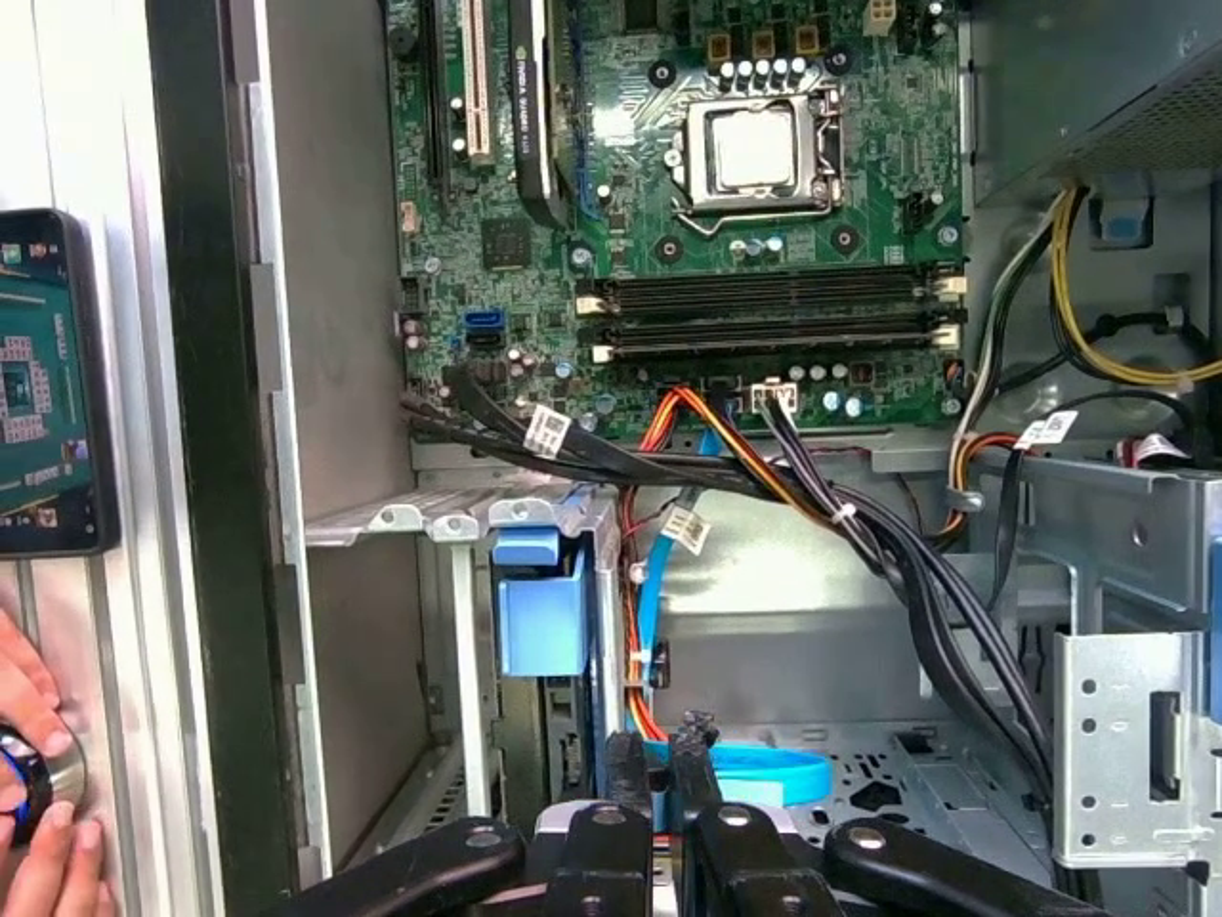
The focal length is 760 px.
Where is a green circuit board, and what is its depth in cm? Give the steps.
Location: (478, 256)
Edges: (400, 218), (961, 218)
Span in the image = 961 - 400 = 561 px
Actual span ~ 24.2 cm
Depth = focal length * actual span / span in the image = 760 * 24.2 / 561 = 32.8 cm
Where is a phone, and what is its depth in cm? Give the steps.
Location: (58, 469)
Edges: (59, 213), (59, 554)
Span in the image = 554 - 213 = 341 px
Actual span ~ 16.4 cm
Depth = focal length * actual span / span in the image = 760 * 16.4 / 341 = 36.6 cm
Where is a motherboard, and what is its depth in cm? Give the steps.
Location: (659, 195)
Edges: (400, 218), (961, 218)
Span in the image = 961 - 400 = 561 px
Actual span ~ 24.2 cm
Depth = focal length * actual span / span in the image = 760 * 24.2 / 561 = 32.8 cm
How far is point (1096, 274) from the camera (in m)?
0.327
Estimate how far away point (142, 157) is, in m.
0.360
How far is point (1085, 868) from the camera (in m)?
0.190
